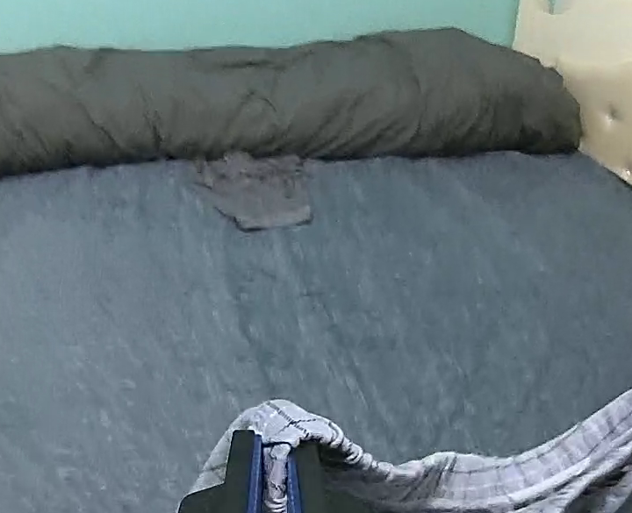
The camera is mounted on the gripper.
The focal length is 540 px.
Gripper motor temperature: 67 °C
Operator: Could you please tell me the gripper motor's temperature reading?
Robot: 67 °C
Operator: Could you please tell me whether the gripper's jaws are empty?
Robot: No, the jaws are holding some fabric.
Operator: Which one is closer up, the spot at pixel 68,128 or the spot at pixel 616,72?
Robot: the spot at pixel 68,128
Operator: In this picture, how far from the camera is the small crumpled grey garment near 259,191? Measure in metres.
Robot: 0.938 metres
Operator: Between the spot at pixel 280,158 and the spot at pixel 535,246, which is at greater depth?
Robot: the spot at pixel 280,158
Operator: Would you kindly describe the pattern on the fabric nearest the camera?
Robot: It has a checked pattern of dark lines on a pale background.
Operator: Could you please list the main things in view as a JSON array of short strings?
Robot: ["bed", "rolled-up bedding", "small crumpled cloth", "headboard", "wall", "gripper", "garment in the gripper"]
